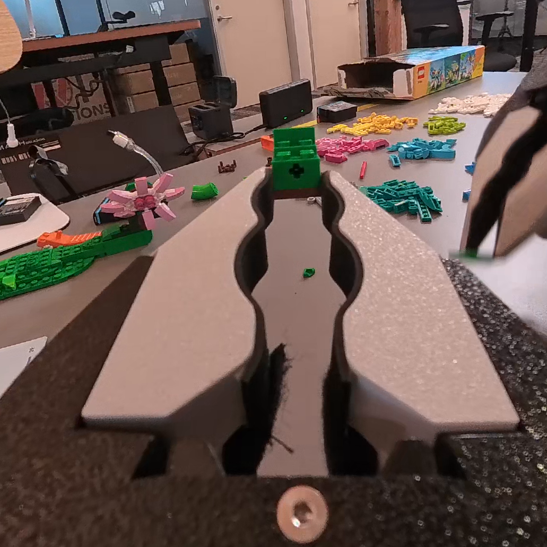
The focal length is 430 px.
Prompt: What's the camera's distance to the spot at <502, 378>? Tell me briefly.
Response: 7.0 cm, roughly.

Prompt: Is the spot at <169, 282> or the spot at <316, 381> the nearer one? Answer in a sentence.
Response: I'd say the spot at <169, 282>.

Prompt: Where along the depth axis is the spot at <358, 483>, counting from the camera? Tell me briefly.
Response: Roughly 5.6 cm from the viewpoint.

Prompt: Does the camera see the spot at <523, 103> from a shorter distance than the spot at <464, 132>?
Response: Yes.

Prompt: Find the depth of the spot at <412, 86>. Answer in a sentence.
Response: It's 72.0 cm away.

